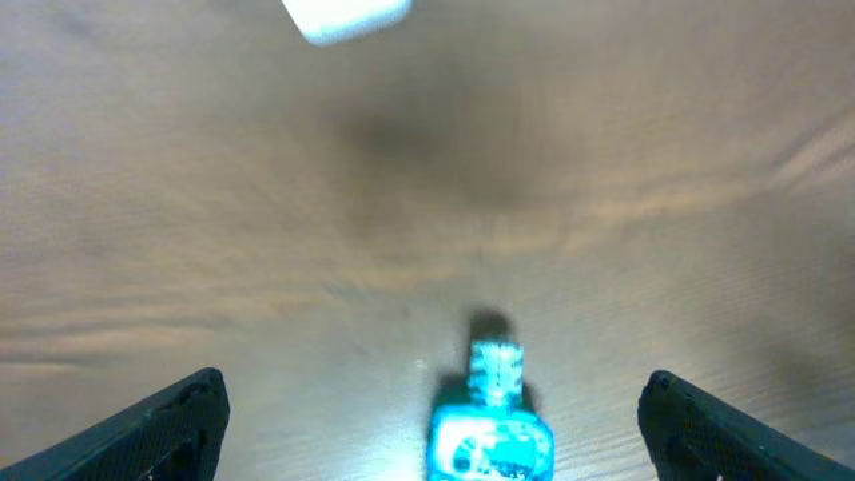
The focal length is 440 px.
With respect to the fingers, the bottle at pixel (x=490, y=442) is located on the right.
Moving straight along its axis, the tool tip reaches the level of the bottle at pixel (x=490, y=442) after 10 cm.
